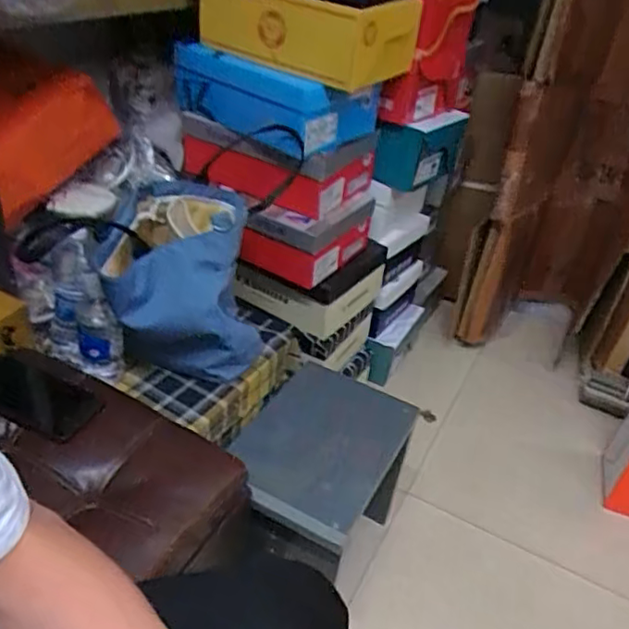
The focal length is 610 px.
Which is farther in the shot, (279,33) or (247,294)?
(247,294)

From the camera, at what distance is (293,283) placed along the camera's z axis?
1.136 metres

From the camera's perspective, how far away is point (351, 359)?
1292 mm

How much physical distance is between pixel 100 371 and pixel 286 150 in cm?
47.2

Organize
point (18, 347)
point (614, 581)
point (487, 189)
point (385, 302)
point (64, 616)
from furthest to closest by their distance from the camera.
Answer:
point (487, 189) > point (385, 302) > point (614, 581) > point (18, 347) > point (64, 616)

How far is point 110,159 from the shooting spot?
109.3 centimetres

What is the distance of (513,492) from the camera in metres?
1.230

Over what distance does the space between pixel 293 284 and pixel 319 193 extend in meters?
0.187

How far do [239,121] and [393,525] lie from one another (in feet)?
2.586

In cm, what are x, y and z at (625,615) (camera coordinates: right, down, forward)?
(52.1, 50.4, 101.9)

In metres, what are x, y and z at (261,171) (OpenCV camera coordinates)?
(-0.096, -0.257, 1.093)

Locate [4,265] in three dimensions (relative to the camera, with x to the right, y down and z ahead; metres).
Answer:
(-0.457, -0.072, 0.896)

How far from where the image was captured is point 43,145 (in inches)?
39.43

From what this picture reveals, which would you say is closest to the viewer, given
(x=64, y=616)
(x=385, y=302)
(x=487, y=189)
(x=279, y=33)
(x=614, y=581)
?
(x=64, y=616)

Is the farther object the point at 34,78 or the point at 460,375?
the point at 460,375

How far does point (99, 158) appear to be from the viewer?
1.088 metres

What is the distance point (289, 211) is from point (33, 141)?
43.3 cm

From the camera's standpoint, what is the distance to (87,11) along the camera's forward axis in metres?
0.925

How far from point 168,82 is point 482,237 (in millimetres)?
735

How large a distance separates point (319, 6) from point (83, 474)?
2.371ft

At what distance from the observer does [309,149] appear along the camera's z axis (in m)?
1.017

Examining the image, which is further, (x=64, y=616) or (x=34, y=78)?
(x=34, y=78)

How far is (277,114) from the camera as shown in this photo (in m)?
1.012
